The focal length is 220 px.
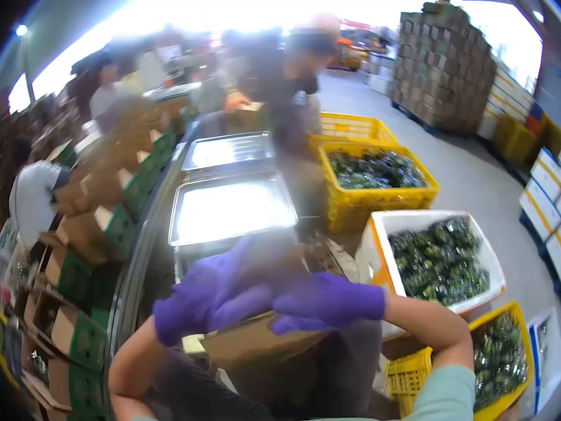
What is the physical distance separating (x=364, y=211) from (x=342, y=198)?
15.9 cm

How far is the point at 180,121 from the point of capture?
0.951 metres

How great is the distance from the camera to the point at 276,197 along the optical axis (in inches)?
23.93

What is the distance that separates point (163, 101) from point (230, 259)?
1073mm

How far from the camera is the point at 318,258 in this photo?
692 mm

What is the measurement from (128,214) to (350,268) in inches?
35.69

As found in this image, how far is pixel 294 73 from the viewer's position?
99.8cm

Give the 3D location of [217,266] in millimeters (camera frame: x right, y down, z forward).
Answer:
(-74, 65, 239)

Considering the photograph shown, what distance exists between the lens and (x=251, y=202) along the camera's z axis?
0.598 metres

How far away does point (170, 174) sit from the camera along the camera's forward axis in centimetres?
83.7

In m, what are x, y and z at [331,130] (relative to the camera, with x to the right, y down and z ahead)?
(0.364, -0.587, 1.473)

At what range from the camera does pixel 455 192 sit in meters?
1.153

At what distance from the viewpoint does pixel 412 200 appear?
90.3 centimetres

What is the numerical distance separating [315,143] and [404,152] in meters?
0.524

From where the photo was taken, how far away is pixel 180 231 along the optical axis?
1.697 feet

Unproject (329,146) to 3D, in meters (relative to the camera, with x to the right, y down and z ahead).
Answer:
(0.229, -0.303, 0.975)
